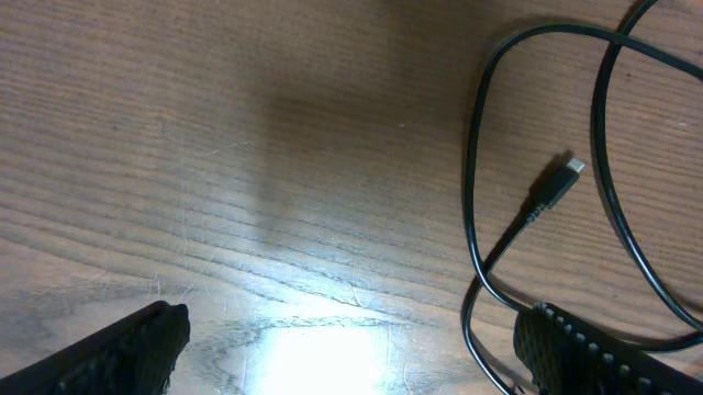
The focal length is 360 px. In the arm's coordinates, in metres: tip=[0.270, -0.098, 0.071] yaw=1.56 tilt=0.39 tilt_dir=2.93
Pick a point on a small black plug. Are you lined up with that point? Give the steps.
Small black plug: pixel (555, 187)
Spot straight below the gripper: (339, 254)
Error right in the picture ~ 0.104 m
Error up in the picture ~ 0.035 m
Picture right, in the arm's axes = (cos(yaw), sin(yaw)) = (cos(1.56), sin(1.56)) = (0.011, 1.000)
Picture up, in the arm's axes = (-sin(yaw), cos(yaw)) = (-1.000, 0.011)
Move = error right * picture right + error up * picture up = 0.104 * (0.011, 1.000) + 0.035 * (-1.000, 0.011) = (-0.034, 0.104) m
Target = tip + move = (0.270, -0.098) + (-0.034, 0.104) = (0.236, 0.006) m
Length of the move = sqrt((-0.034)**2 + 0.104**2) = 0.109 m
Lined up (within 0.02 m)? 0.109 >= 0.02, so no
